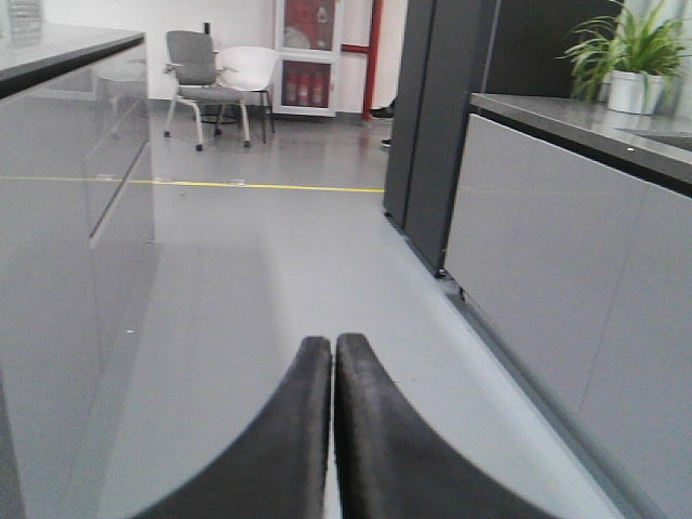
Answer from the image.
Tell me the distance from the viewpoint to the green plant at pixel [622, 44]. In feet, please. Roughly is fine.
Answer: 6
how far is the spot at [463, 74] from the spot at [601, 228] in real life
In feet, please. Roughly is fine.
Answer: 3
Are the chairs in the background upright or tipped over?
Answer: They are upright.
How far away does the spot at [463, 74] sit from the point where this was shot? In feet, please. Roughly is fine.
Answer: 7
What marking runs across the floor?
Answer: A thin yellow line runs across the floor.
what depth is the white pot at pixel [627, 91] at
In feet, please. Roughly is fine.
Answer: 6
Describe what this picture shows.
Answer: A smooth grey floor runs between counters toward two chairs and a red-framed cabinet by the far wall, with a leafy plant on the right-hand counter and the dark tips of a gripper in the foreground.
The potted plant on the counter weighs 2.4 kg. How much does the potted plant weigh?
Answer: The potted plant weighs 2.4 kg.
